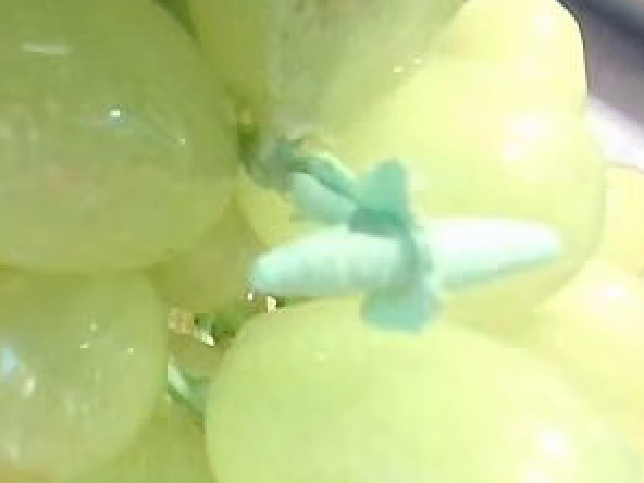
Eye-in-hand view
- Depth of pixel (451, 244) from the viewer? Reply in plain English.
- The camera is separated from pixel (451, 244) by 7.0 cm.
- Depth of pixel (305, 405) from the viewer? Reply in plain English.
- The camera is separated from pixel (305, 405) by 6.8 cm.
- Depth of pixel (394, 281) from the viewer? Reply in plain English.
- The camera is separated from pixel (394, 281) by 6.7 cm.
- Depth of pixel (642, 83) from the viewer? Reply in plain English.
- The camera is separated from pixel (642, 83) by 103.0 cm.
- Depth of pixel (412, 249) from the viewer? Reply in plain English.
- The camera is separated from pixel (412, 249) by 6.6 cm.
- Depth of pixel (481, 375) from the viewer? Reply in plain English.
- The camera is separated from pixel (481, 375) by 6.7 cm.
